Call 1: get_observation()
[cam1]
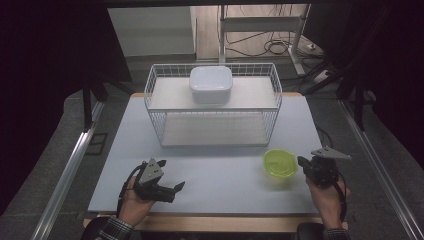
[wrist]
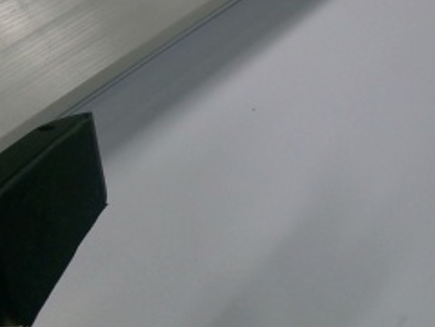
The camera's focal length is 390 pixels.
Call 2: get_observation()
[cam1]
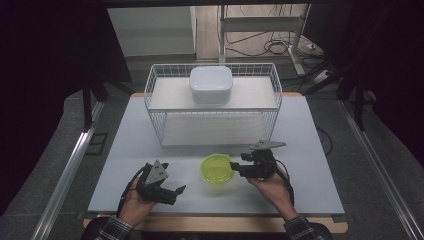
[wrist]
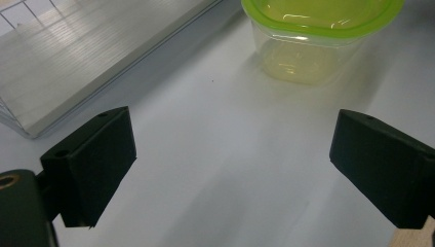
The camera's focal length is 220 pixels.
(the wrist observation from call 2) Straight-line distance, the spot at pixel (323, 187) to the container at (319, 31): 97 mm.
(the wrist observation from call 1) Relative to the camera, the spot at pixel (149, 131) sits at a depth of 217 mm.
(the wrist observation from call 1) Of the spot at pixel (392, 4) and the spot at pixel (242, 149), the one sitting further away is the spot at pixel (392, 4).
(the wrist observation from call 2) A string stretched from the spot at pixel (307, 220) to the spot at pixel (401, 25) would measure 221 mm.
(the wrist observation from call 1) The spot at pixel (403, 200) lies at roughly 174 mm from the camera.
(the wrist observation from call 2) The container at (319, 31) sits 130 mm from the camera.
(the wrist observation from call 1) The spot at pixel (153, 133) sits 216 mm from the camera.
